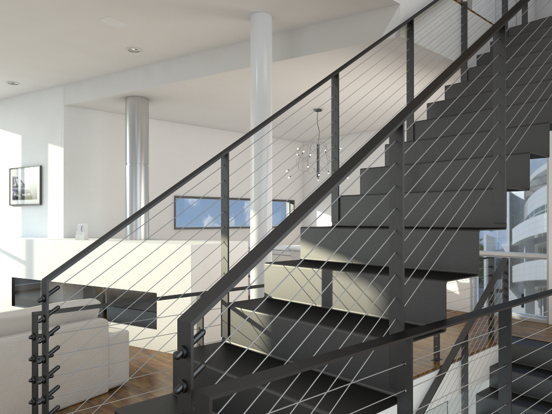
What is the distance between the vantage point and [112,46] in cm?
377

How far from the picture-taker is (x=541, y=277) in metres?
4.86

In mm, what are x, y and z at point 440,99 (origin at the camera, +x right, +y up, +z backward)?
(1604, 1164, -4655)

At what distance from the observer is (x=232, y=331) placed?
205cm

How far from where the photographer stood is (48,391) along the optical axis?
157 centimetres

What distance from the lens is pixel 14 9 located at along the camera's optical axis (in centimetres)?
311

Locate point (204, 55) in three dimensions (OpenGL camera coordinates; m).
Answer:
(-0.59, 1.33, -3.89)

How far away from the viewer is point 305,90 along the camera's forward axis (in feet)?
14.1

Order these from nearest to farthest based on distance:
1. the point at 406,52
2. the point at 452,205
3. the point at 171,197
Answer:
the point at 452,205 < the point at 406,52 < the point at 171,197

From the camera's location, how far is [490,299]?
4.15m

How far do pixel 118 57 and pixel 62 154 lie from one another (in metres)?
1.39

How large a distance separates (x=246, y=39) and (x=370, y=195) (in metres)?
1.89

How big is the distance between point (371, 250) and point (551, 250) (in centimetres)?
346

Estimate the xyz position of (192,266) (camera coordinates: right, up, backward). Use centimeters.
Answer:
(-63, -35, -359)

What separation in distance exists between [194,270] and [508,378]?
235cm

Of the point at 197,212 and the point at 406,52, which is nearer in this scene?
the point at 406,52

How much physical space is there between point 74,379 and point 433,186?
86.8 inches

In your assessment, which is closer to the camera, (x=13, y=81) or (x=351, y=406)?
(x=351, y=406)

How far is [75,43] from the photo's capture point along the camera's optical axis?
12.2 ft

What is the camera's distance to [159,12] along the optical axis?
10.4ft

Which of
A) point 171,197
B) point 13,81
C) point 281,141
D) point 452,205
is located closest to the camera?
point 452,205

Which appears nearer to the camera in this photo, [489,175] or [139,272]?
[489,175]

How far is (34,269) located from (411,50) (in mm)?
3881
